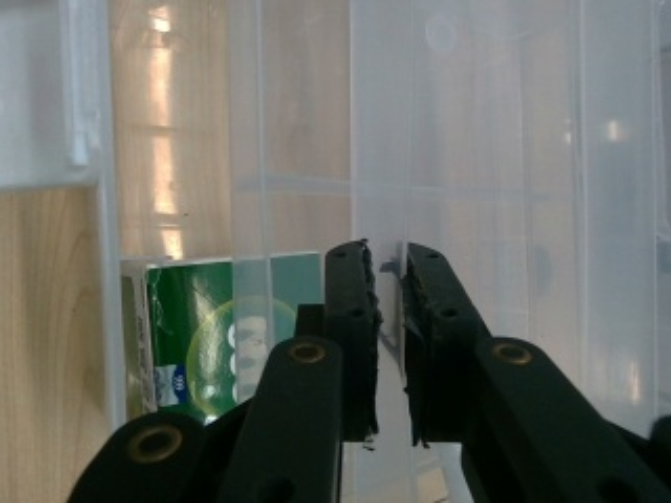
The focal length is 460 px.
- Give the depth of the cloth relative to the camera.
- I don't see any cloth in this image.
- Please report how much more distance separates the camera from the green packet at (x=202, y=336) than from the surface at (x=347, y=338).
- The gap is 3.7 inches.
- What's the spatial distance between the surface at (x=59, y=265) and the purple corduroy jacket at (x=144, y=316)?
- I don't see a purple corduroy jacket.
